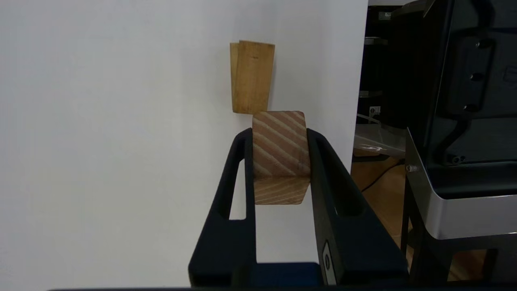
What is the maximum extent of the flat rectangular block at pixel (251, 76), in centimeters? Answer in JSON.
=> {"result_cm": 6.1}
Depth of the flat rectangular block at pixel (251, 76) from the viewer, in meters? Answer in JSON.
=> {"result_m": 0.226}
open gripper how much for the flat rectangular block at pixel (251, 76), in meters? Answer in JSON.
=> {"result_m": 0.036}
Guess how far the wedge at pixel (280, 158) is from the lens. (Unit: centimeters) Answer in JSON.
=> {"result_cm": 11.1}
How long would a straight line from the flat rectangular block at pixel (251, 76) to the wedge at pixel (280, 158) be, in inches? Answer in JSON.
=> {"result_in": 5.3}
